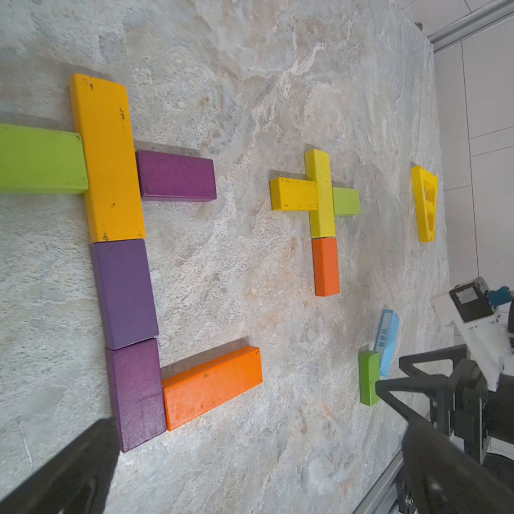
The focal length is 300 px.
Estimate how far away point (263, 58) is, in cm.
29.0
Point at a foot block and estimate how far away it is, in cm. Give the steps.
Location: (198, 389)
Edges: (166, 406), (260, 356)
Apparent size = sqrt((260 - 166)^2 + (406 - 356)^2) = 106 px
True size: about 8.2 cm
Distance from the camera = focal length * true size / apparent size = 300 * 8.2 / 106 = 23.2 cm
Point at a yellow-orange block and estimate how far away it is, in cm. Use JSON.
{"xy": [100, 98], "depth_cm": 17.5}
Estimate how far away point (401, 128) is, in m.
0.527
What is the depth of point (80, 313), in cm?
17.7
